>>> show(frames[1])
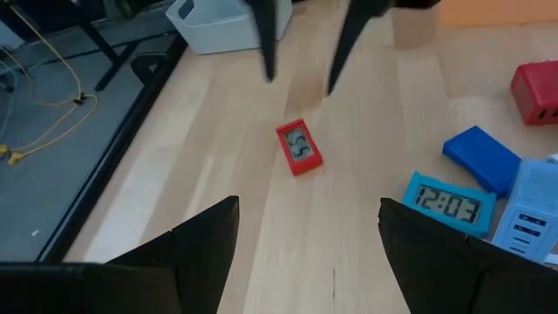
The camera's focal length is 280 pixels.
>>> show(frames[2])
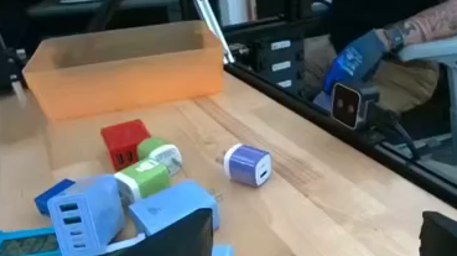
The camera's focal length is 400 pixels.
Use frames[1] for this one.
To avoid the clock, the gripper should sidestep left.
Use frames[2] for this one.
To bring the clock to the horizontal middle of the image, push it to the right.
